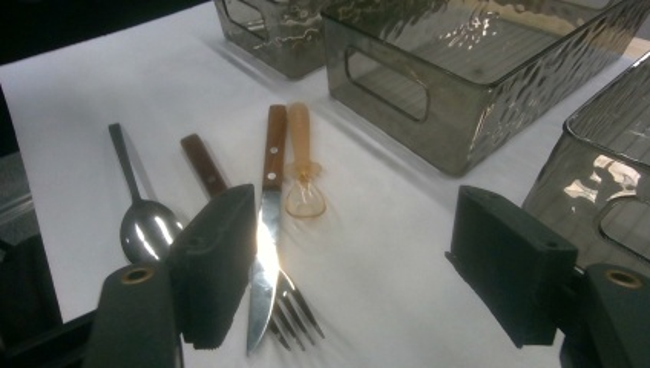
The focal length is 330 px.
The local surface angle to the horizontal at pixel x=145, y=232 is 18 degrees.
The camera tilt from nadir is 41 degrees.
